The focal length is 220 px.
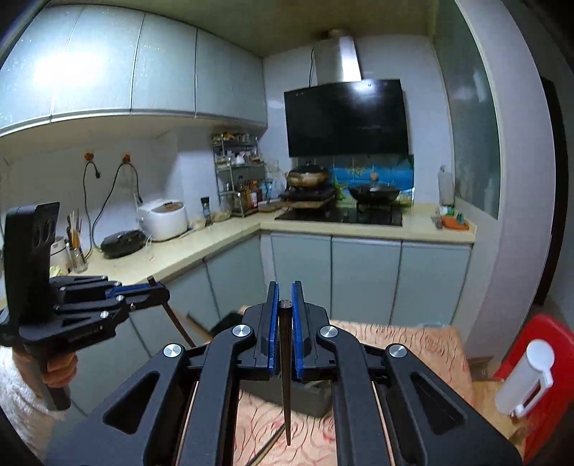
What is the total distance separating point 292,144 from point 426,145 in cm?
95.9

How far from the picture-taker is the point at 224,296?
1091 mm

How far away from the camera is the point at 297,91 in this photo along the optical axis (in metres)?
1.354

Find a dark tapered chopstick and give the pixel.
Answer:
(286, 362)

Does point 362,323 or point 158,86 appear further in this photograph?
point 362,323

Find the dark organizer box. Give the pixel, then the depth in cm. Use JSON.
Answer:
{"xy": [305, 398], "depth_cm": 28.1}

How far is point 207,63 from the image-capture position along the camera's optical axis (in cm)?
101.5

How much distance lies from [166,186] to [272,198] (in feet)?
2.608

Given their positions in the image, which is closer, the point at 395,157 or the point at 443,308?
the point at 443,308

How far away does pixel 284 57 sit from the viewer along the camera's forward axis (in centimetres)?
140.2

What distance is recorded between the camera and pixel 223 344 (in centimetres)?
7.0

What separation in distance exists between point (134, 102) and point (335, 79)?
126.4 centimetres

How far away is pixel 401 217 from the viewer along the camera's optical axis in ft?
3.747

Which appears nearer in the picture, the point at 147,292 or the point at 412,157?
the point at 147,292

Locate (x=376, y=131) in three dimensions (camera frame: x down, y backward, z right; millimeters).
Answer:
(-667, -1224, 585)

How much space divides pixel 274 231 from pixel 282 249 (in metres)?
0.118

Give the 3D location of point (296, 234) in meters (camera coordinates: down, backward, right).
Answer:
(-0.002, -1.222, 0.065)

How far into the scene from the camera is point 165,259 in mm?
841

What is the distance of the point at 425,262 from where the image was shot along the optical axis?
3.034 ft
